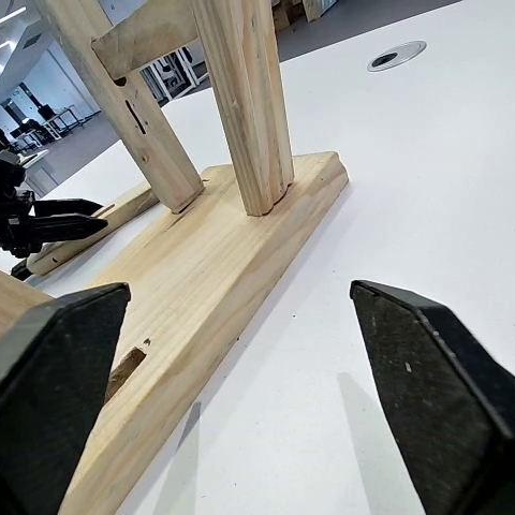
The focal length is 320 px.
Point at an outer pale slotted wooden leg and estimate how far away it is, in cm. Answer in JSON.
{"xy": [235, 27], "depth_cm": 13.9}
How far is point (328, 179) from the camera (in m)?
0.21
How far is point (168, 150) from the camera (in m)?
0.26
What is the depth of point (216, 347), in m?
0.17
